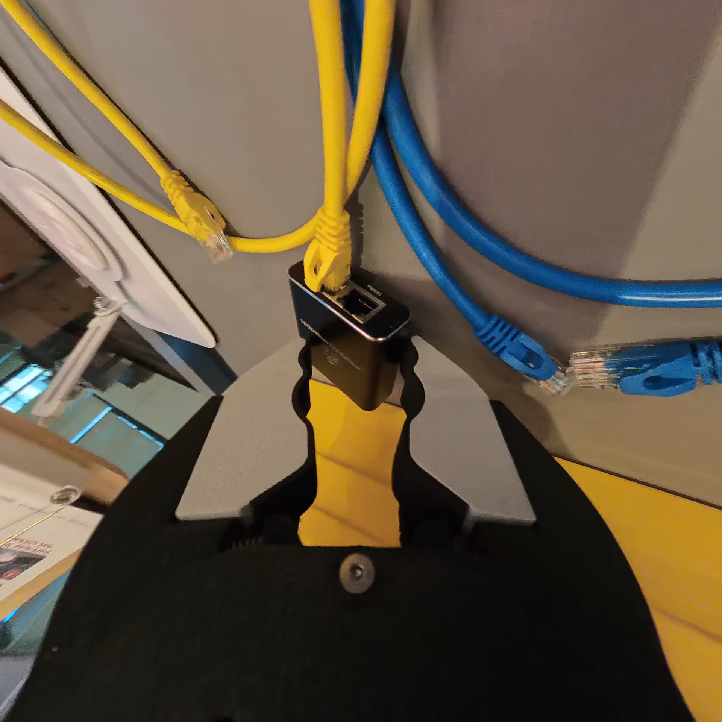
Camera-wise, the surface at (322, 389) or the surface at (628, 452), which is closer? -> surface at (628, 452)
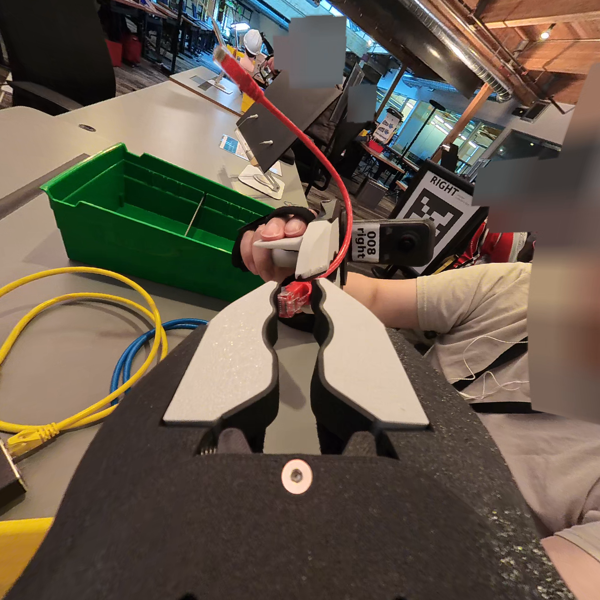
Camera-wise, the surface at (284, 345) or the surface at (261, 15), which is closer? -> surface at (284, 345)
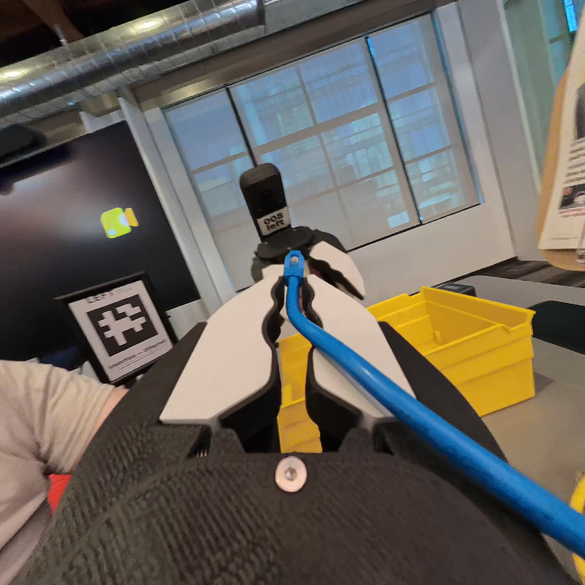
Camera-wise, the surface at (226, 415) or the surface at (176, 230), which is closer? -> surface at (226, 415)
